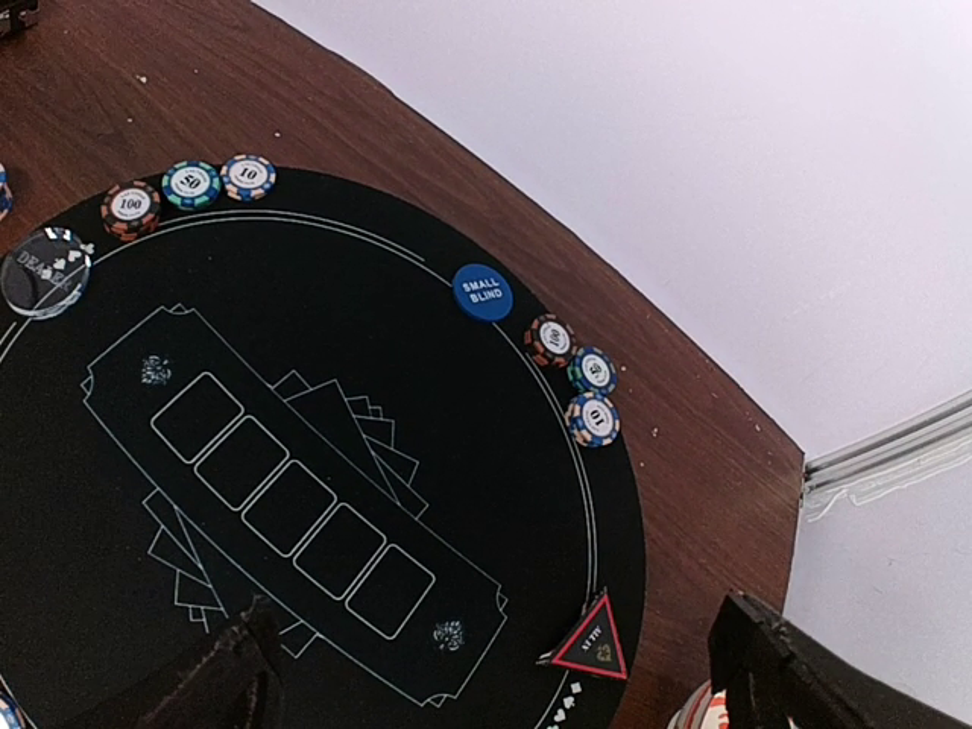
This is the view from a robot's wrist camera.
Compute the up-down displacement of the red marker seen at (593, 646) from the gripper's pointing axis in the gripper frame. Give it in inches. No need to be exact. A correction of 8 inches down.
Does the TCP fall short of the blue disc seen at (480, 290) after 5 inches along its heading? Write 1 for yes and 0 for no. 1
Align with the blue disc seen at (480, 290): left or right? The answer is left.
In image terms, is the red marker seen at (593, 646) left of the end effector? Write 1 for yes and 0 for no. 0
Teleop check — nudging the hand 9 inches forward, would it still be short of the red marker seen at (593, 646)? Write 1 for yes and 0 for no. 0
